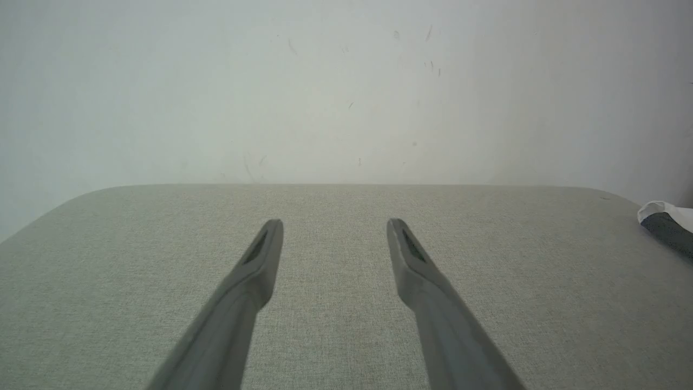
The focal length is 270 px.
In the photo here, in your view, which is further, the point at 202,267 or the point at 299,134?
the point at 299,134

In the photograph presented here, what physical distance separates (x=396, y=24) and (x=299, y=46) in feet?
0.613

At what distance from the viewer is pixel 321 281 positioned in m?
0.256

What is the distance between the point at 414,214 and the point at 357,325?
7.58 inches

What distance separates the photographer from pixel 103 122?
0.549 m

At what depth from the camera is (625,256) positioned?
1.005 feet

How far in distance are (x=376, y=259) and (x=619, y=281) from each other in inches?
10.32

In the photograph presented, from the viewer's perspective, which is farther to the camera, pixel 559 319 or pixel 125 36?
pixel 125 36

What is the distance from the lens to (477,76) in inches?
21.42

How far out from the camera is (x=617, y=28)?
1.671ft

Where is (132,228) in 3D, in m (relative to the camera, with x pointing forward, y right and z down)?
(0.336, -0.273, 0.051)

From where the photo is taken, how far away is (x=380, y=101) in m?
0.560

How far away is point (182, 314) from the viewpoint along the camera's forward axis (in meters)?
0.222

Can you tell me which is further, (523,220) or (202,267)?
(523,220)

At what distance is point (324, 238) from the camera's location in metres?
0.317

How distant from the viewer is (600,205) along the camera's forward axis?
439 millimetres

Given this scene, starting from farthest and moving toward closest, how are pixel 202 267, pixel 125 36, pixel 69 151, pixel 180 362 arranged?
pixel 69 151
pixel 125 36
pixel 202 267
pixel 180 362

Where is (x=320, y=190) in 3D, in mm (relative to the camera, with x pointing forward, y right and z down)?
(445, -40, 4)

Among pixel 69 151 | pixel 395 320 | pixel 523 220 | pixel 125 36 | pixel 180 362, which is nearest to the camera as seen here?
pixel 180 362

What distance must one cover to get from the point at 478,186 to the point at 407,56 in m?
0.286

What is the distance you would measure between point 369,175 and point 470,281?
15.99 inches

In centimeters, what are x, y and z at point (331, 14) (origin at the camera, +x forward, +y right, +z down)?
(47.9, -2.4, -31.7)

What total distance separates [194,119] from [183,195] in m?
0.215
